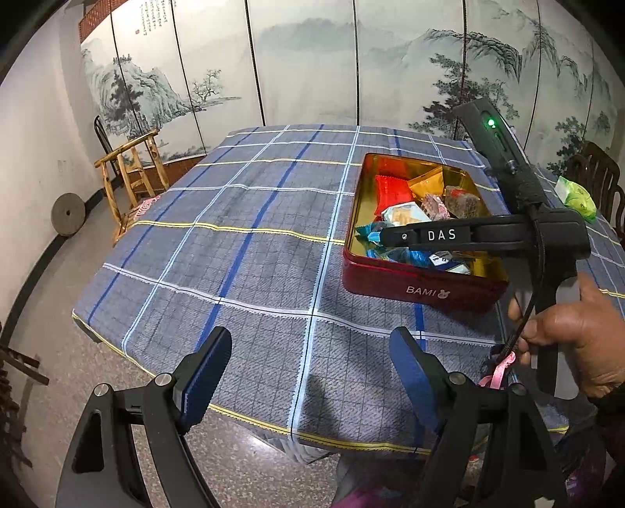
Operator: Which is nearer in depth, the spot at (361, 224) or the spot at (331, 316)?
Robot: spot at (331, 316)
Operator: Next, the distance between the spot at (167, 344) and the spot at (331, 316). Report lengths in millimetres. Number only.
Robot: 172
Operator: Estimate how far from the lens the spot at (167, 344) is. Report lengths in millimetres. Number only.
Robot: 207
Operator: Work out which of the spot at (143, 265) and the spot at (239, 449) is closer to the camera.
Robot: spot at (143, 265)
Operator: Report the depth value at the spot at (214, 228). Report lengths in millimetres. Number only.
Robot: 324
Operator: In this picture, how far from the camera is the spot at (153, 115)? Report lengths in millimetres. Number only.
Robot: 1132
